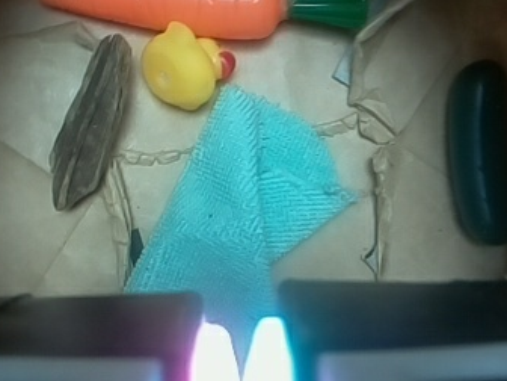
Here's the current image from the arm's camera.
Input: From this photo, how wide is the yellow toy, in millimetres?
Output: roughly 30 millimetres
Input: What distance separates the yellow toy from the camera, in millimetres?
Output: roughly 181 millimetres
